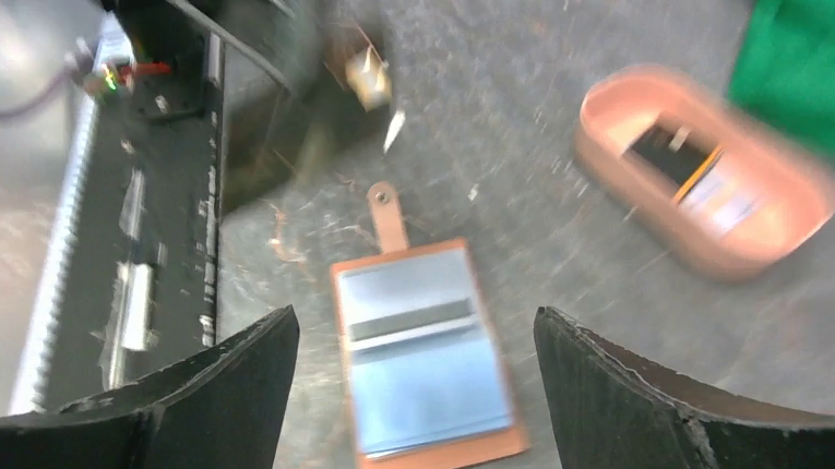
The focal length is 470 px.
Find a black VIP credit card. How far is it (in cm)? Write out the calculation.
Position in the image: (681, 153)
Endpoints: (651, 127), (702, 178)
Apparent size = √((702 − 651)² + (178 − 127)²) = 72 px
Real size ≈ 6.3 cm
Distance = focal length × real size / apparent size = 470 × 6.3 / 72 = 41.1 cm
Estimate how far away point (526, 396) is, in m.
0.319
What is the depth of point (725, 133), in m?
0.382
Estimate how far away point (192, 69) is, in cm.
46.8
